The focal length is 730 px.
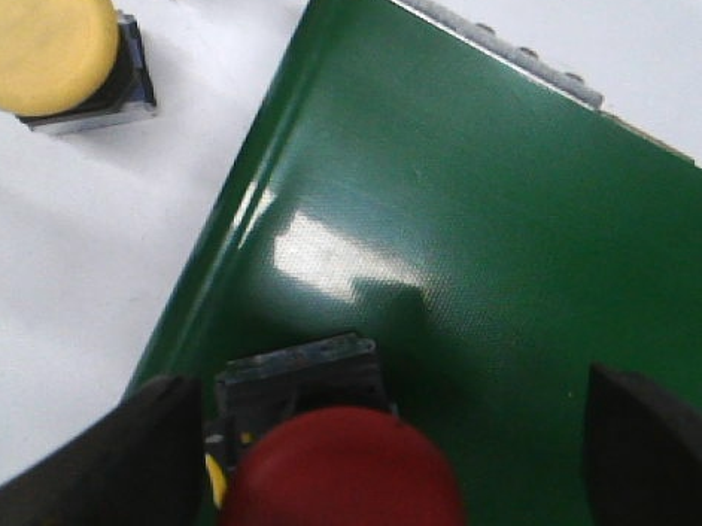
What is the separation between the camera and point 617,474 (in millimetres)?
107

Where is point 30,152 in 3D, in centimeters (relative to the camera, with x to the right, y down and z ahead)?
(-10.1, -3.5, 24.0)

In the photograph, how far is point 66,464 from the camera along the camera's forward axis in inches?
3.44

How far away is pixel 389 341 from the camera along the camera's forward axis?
188 mm

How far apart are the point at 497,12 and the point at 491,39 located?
0.080m

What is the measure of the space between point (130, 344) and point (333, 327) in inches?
3.66

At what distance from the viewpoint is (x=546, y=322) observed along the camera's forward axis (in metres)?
0.193

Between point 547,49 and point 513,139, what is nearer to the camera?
point 513,139

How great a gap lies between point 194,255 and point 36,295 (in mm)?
84

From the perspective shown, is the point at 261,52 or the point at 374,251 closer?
the point at 374,251

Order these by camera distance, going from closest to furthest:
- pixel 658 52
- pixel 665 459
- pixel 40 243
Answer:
pixel 665 459 → pixel 40 243 → pixel 658 52

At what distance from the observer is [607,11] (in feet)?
0.861

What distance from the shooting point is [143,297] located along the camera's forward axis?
0.811 feet

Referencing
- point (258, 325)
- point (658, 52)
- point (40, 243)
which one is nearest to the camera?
point (258, 325)

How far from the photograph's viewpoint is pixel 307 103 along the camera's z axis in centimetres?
18.1

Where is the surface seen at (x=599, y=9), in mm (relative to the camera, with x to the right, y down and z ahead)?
(91, -92, 262)

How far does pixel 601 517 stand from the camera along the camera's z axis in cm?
11.2

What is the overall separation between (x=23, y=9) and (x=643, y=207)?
0.159 m

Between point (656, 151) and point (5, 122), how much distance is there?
19.7cm

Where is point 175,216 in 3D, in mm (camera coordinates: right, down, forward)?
(-58, -15, 247)

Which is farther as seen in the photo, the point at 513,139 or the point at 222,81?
the point at 222,81

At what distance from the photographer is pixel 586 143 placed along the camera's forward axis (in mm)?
191

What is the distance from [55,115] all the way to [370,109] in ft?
0.298
